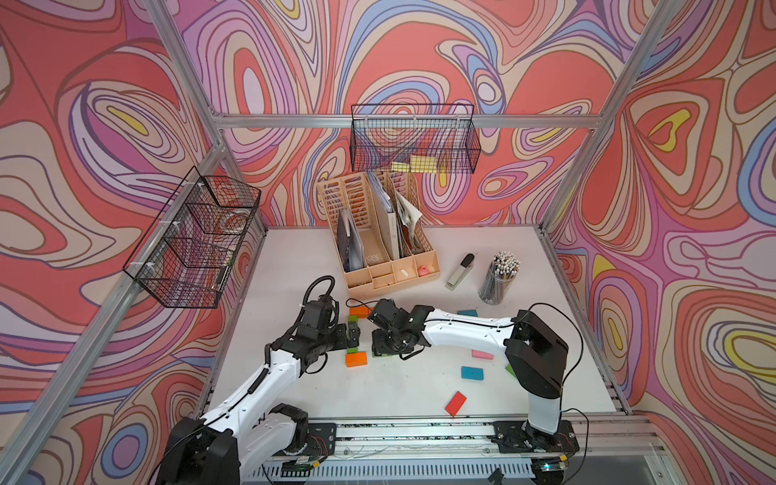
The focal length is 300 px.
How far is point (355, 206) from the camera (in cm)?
108.8
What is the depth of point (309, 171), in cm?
107.4
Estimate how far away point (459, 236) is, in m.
1.213
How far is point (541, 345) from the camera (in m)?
0.518
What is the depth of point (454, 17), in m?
0.758
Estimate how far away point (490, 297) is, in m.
0.983
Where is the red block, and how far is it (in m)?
(457, 401), 0.808 m
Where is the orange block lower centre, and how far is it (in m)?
(357, 359), 0.878 m
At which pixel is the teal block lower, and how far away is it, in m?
(476, 374), 0.851 m
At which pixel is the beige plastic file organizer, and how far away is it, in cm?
(383, 240), 105.8 cm
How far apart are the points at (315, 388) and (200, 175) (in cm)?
67.4
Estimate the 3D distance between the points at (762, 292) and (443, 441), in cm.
71.1
